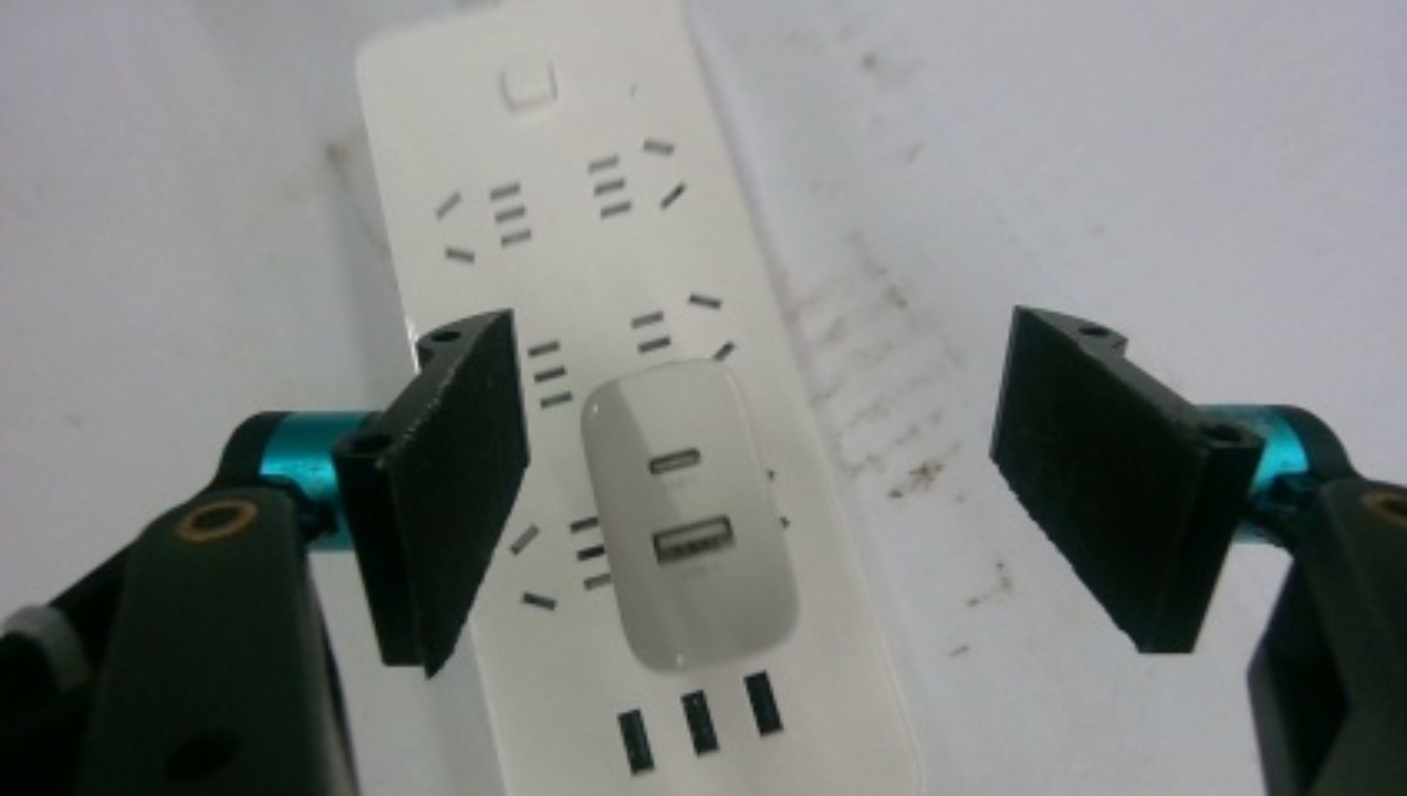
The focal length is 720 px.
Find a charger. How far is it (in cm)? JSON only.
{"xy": [691, 512], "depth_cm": 15.8}
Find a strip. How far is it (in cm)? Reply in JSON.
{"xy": [549, 184], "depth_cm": 17.8}
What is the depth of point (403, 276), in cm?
17.5
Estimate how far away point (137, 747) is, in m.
0.048
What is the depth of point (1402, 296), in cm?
18.8
